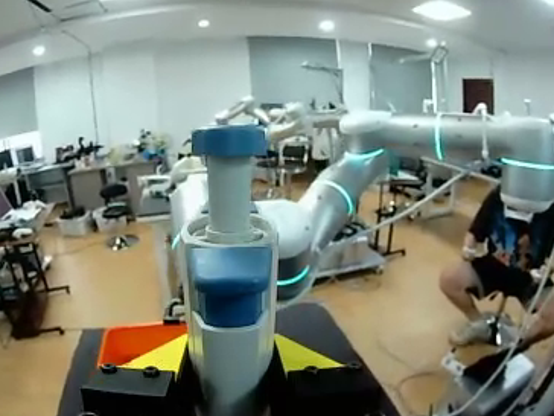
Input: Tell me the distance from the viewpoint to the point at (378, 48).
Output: 5.699m
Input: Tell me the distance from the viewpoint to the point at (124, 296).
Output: 2.201m
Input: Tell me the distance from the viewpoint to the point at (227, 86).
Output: 5.078m
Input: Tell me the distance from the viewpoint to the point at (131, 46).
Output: 4.336m
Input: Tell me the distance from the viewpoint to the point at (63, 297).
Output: 2.101m
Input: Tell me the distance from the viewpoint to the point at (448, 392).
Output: 1.096m
